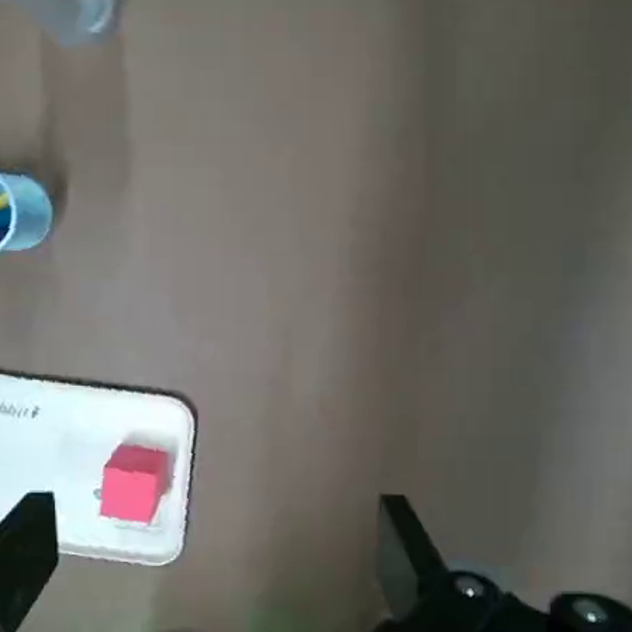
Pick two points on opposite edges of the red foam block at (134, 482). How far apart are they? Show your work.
Real span ≈ 8.6 cm
Endpoints: (127, 522), (142, 445)
Span in the image = √((142 − 127)² + (522 − 445)²) = 78 px
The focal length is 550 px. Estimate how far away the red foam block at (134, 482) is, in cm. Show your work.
Depth = focal length × real span ÷ span in the image = 550 × 8.6 ÷ 78 = 60.6 cm
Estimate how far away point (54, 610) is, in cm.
70.7
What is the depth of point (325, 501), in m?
0.662
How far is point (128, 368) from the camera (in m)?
0.641
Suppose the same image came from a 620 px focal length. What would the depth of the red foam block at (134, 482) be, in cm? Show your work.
Depth = focal length × real span ÷ span in the image = 620 × 8.6 ÷ 78 = 68.4 cm
